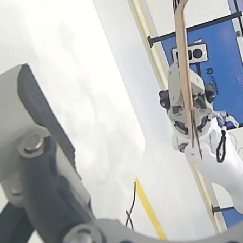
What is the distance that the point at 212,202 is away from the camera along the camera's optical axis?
405.6 centimetres

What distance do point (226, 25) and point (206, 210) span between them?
260.0cm

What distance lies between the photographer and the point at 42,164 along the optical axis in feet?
0.275

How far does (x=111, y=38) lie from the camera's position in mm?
2212

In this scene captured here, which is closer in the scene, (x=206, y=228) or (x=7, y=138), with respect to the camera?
(x=7, y=138)

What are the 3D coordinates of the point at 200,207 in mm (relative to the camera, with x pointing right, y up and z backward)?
(1060, -1161, -3573)

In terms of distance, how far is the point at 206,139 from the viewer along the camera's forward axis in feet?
1.447

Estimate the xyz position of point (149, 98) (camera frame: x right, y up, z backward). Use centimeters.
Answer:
(29.1, 24.1, -278.4)

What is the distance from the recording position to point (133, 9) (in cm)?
287.5

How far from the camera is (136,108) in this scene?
2.392 metres

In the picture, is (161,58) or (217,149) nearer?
(217,149)

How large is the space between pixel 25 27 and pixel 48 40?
5.1cm

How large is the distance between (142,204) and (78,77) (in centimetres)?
176.5

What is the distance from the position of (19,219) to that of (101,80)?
56.7cm

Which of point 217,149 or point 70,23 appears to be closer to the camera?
point 217,149

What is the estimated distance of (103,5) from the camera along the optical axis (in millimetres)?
2194

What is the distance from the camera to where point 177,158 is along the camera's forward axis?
3161 millimetres
